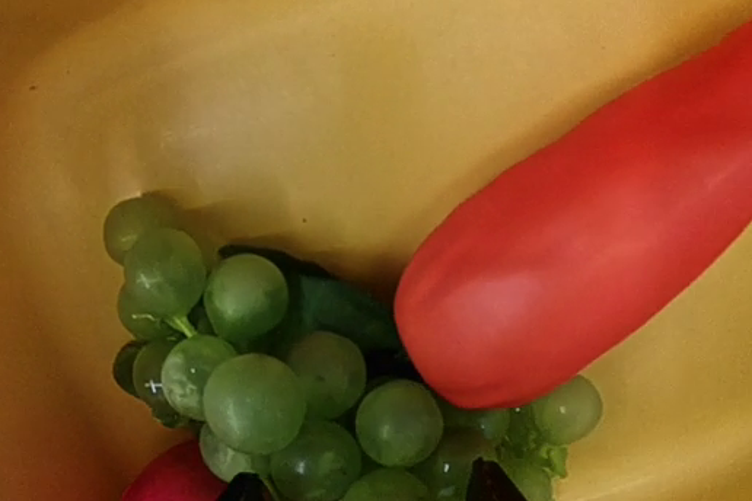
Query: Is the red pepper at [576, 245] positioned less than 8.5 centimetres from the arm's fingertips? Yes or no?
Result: yes
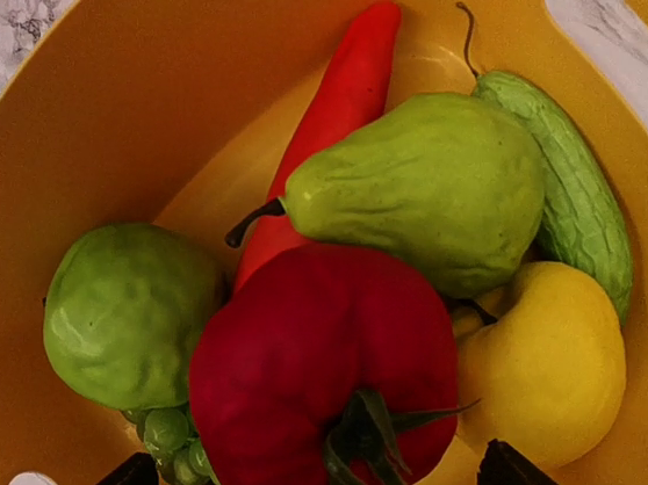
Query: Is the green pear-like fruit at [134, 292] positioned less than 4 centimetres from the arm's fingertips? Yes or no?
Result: no
